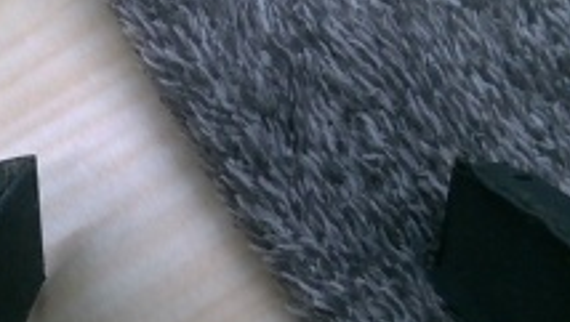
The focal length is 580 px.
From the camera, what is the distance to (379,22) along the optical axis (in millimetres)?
115

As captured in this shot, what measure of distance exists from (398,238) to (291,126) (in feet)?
0.08

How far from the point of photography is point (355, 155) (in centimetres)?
10.0

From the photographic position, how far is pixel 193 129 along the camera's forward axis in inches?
3.77

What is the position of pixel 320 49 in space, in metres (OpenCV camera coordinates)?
(0.006, -0.020, 0.108)

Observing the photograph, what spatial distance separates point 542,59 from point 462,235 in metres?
0.05

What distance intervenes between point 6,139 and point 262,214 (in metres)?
0.06

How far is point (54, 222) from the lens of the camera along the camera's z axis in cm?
10.8

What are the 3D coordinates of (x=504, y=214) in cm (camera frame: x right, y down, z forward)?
(2.9, 0.7, 8.4)

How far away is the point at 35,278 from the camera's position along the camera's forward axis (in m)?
0.09

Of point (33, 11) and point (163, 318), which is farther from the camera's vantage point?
point (33, 11)

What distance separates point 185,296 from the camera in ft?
0.34

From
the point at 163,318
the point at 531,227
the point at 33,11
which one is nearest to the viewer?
the point at 531,227

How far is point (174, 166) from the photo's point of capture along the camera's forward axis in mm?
116

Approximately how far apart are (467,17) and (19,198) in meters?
0.09

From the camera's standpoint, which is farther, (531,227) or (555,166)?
(555,166)

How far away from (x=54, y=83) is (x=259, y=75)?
49 millimetres

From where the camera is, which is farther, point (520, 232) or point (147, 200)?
point (147, 200)

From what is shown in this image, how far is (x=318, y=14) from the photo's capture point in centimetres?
11.3

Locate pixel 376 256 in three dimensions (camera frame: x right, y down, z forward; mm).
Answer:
(14, 15, 95)

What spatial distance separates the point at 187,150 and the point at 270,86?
25 mm

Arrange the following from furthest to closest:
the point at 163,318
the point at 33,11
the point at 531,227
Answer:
the point at 33,11 > the point at 163,318 > the point at 531,227

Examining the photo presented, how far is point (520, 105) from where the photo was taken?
0.366 ft
